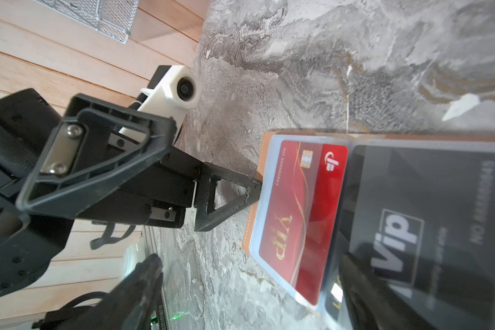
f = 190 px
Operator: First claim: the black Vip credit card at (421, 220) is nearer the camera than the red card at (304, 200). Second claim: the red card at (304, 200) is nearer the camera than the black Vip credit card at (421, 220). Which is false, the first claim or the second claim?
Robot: The second claim.
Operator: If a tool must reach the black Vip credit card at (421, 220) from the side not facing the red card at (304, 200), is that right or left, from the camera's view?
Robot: Right.
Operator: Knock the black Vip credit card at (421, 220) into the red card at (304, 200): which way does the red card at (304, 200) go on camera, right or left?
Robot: Left.
